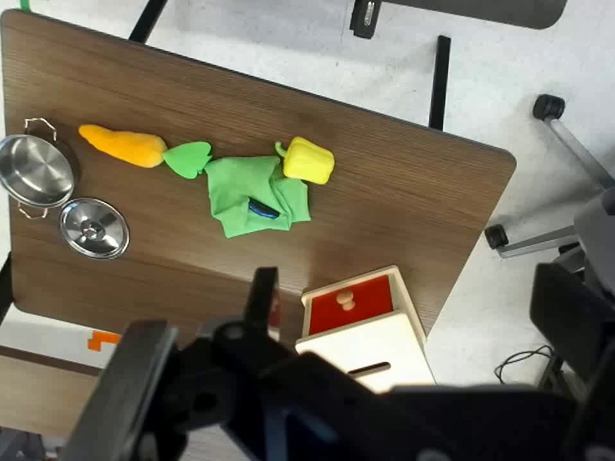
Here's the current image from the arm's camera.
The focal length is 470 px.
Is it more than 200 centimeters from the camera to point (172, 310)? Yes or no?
no
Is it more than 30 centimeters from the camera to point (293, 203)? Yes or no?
yes
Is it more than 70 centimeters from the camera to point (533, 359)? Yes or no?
yes
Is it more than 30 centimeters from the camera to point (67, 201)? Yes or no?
yes
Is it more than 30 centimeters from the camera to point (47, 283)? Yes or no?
yes
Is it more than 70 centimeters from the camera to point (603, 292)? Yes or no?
yes
